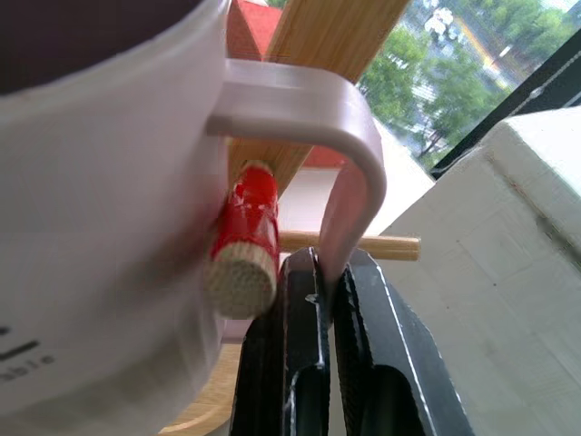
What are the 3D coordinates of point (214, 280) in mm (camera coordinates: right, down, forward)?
(-13, 11, 64)

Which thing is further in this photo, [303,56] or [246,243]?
[303,56]

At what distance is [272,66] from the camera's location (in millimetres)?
66

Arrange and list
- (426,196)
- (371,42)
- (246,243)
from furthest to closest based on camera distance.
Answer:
(426,196), (371,42), (246,243)

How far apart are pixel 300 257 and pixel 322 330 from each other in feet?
0.06

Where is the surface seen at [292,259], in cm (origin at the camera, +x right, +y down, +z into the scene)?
(0.2, 0.9, 7.9)

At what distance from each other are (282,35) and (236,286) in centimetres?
6.2

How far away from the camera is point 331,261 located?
75 millimetres

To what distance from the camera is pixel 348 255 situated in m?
0.07

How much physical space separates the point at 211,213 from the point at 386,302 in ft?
0.12

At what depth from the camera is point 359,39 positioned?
86 mm

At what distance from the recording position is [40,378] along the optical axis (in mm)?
66

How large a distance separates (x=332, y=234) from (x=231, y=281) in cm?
2.3

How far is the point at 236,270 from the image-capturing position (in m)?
0.06

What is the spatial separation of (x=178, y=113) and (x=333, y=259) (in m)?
0.04

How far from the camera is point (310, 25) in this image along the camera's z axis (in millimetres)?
85

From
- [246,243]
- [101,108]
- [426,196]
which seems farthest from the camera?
[426,196]

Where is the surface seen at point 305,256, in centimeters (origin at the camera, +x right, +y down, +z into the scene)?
(0.4, 0.9, 8.0)

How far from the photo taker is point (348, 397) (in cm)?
6.8

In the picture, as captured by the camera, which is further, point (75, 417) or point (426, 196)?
point (426, 196)

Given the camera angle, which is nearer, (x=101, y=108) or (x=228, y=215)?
(x=101, y=108)

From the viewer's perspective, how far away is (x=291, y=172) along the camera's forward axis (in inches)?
4.14

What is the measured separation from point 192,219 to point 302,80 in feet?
0.10
